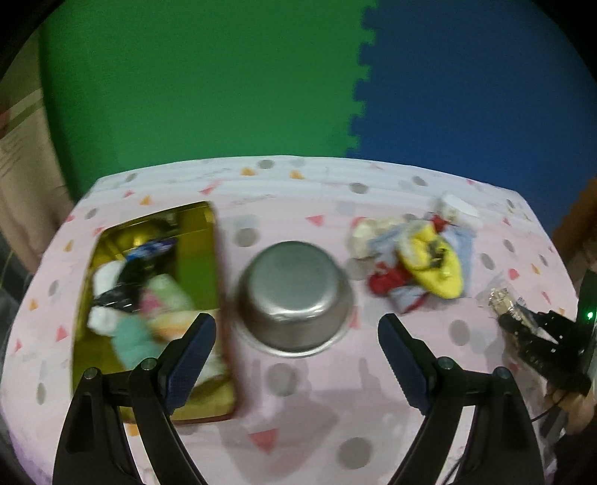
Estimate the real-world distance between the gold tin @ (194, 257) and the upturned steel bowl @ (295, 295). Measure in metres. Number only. 0.146
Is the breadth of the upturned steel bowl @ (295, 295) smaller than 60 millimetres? No
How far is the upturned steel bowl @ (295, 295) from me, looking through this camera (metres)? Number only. 0.195
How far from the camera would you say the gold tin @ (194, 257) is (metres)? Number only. 0.264
